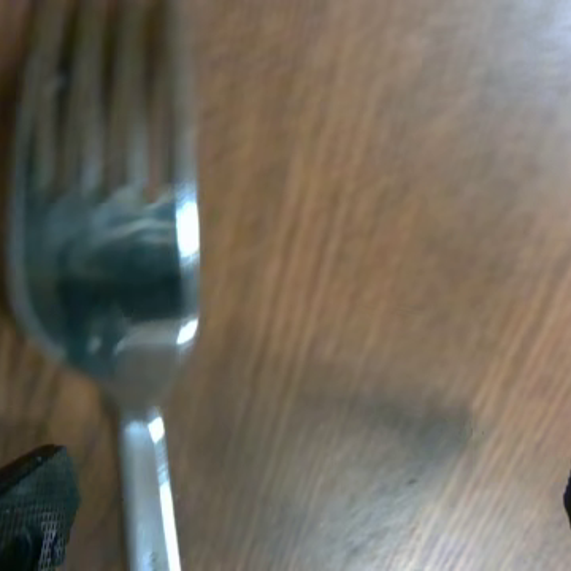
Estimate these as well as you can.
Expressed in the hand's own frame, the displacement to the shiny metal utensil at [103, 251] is 3.6 centimeters to the left, 4.0 centimeters up and 1.0 centimeters forward.
